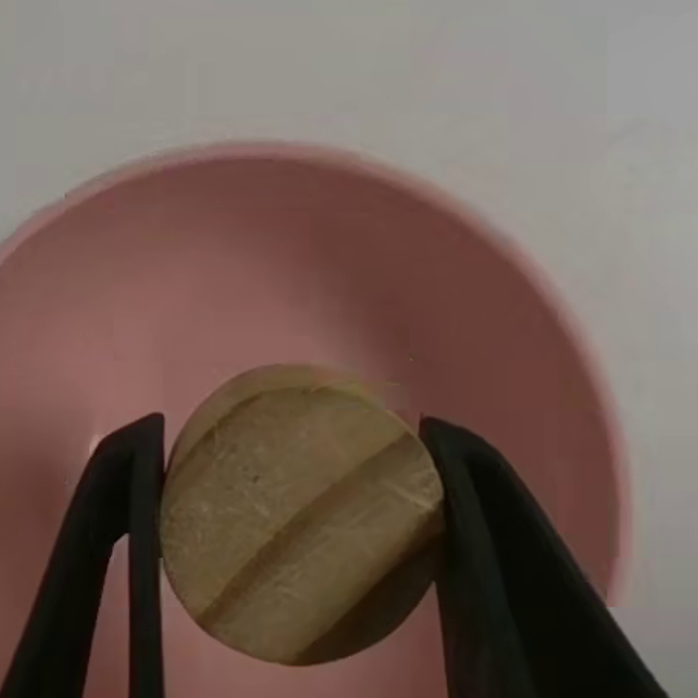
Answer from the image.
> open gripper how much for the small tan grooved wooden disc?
3 centimeters.
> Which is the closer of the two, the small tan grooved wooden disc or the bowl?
The small tan grooved wooden disc.
